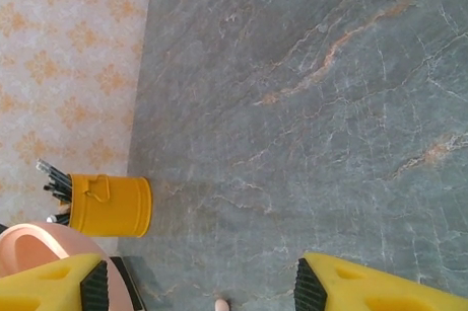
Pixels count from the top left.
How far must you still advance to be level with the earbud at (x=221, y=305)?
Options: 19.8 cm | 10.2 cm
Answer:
19.8 cm
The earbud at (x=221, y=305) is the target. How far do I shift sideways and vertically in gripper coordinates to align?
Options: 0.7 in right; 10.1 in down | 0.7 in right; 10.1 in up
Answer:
0.7 in right; 10.1 in down
